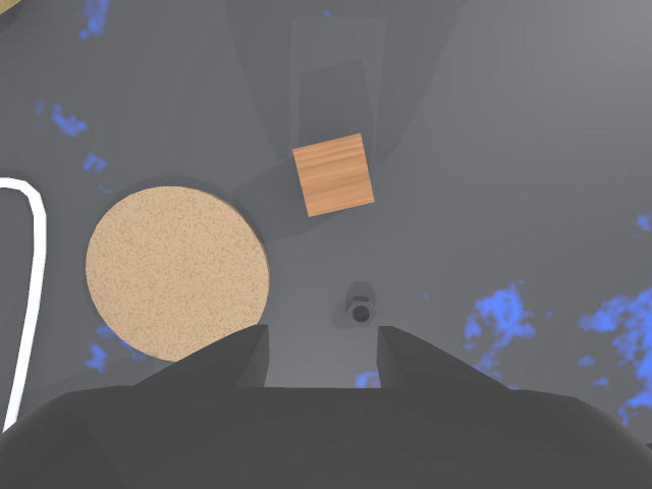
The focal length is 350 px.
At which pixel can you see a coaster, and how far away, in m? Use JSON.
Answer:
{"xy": [176, 271], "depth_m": 0.167}

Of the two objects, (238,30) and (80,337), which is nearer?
(238,30)

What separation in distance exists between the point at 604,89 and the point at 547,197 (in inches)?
1.99

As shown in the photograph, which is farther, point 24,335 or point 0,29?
point 24,335

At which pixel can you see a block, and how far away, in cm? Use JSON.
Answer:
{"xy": [333, 174], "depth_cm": 13.5}

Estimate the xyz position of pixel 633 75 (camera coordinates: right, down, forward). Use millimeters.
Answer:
(133, -73, 152)

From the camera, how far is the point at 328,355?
179 mm

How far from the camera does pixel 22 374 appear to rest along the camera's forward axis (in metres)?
0.179

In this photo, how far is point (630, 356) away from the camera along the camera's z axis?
178mm

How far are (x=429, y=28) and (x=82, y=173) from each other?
0.553 feet

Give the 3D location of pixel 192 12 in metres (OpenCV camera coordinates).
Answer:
(-0.057, -0.098, 0.148)

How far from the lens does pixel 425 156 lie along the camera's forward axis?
15.9 centimetres

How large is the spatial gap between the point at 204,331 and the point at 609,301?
7.90 inches

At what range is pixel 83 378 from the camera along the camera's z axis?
0.602ft

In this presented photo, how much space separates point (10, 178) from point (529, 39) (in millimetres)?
238

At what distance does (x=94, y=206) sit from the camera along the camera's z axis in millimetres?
165

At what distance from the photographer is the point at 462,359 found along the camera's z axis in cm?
17.9

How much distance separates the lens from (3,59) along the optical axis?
153 millimetres
